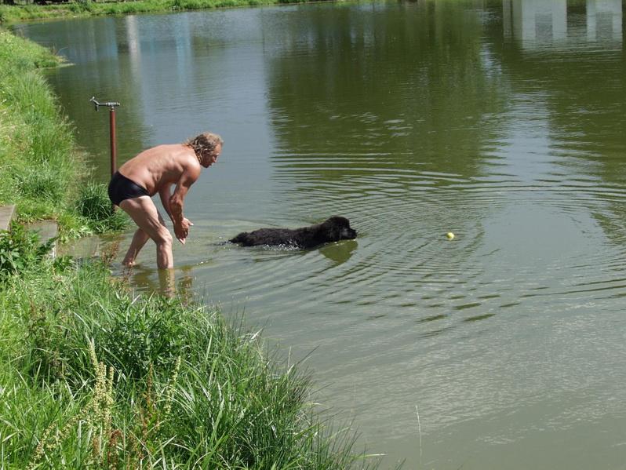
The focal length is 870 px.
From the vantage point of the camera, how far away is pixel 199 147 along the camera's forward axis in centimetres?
896

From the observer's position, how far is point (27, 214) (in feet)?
33.1

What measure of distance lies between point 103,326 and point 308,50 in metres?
29.4

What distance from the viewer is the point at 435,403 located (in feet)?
19.6

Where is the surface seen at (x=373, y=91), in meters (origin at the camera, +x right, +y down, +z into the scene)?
(1.53, -3.67, 22.23)

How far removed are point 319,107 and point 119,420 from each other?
52.6 ft

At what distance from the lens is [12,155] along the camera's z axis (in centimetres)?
1202

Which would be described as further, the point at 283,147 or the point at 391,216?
the point at 283,147

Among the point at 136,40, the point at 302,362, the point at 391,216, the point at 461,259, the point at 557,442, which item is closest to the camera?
the point at 557,442

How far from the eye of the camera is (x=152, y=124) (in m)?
18.9

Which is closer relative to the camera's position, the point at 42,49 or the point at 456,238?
the point at 456,238

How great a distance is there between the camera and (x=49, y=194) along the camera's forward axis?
1104 centimetres

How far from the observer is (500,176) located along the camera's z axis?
504 inches

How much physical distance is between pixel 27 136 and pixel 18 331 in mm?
8439

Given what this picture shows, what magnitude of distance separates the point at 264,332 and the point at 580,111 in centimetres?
1245

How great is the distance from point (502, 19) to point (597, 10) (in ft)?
17.0

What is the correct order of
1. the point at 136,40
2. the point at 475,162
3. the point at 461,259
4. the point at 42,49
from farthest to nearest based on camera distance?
the point at 136,40 → the point at 42,49 → the point at 475,162 → the point at 461,259

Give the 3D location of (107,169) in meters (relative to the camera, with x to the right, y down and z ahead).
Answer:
(-3.41, -1.09, 14.44)

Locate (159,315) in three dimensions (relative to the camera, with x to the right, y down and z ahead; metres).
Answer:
(-1.04, 0.54, 5.90)

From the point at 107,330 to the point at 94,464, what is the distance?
1.76 metres

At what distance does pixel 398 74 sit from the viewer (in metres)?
24.9

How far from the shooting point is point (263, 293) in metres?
8.45

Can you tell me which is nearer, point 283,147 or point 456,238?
point 456,238
